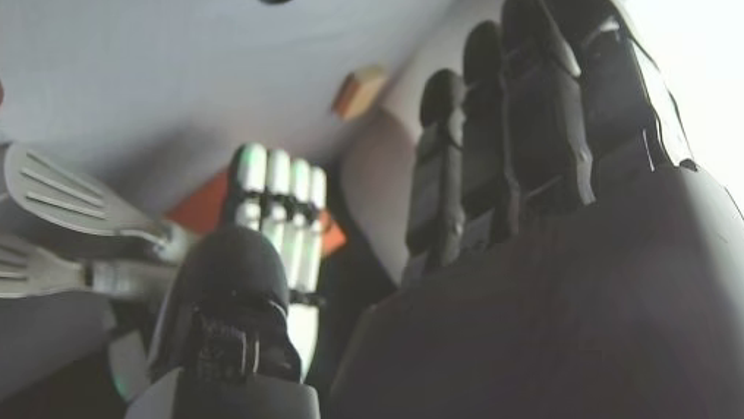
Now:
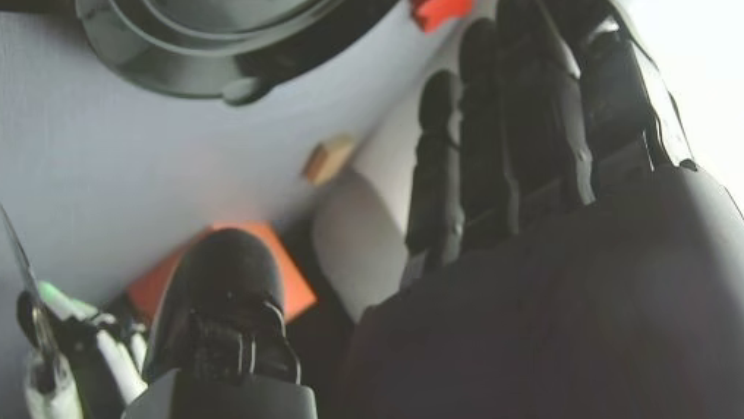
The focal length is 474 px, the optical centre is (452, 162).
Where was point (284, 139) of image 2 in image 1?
[316, 62]
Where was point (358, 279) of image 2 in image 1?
[386, 224]
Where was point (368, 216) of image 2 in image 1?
[398, 155]
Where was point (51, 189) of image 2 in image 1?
[79, 92]
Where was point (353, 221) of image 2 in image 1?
[383, 161]
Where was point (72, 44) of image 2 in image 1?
out of view
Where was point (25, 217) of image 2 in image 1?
[53, 122]
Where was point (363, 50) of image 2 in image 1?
out of view
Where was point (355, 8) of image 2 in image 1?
out of view
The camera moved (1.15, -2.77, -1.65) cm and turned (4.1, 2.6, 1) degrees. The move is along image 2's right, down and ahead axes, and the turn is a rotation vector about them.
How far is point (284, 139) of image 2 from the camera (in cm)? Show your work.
Same point in image 1: (316, 62)
Lens distortion: small
Without the rotation = (316, 62) rotated by (-4.1, -2.6, -1) degrees = (293, 98)
Parallax in y = 98 − 139 = -41 px
Pixels from centre = 98 − 162 = -64 px
Depth = (focal length × move down − pixels from centre × move ahead) / parallax = (474 × (-2.77) − (-64) × (-1.65)) / (-41) = (-1312.98 − 105.6) / (-41) = -1418.58 / (-41) = 34.6 cm
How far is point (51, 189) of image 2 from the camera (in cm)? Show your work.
Same point in image 1: (79, 92)
Lens distortion: small
Without the rotation = (79, 92) rotated by (-4.1, -2.6, -1) degrees = (45, 131)
Parallax in y = 131 − 189 = -58 px
Pixels from centre = 131 − 162 = -31 px
Depth = (focal length × move down − pixels from centre × move ahead) / parallax = (474 × (-2.77) − (-31) × (-1.65)) / (-58) = (-1312.98 − 51.15) / (-58) = -1364.13 / (-58) = 23.5 cm
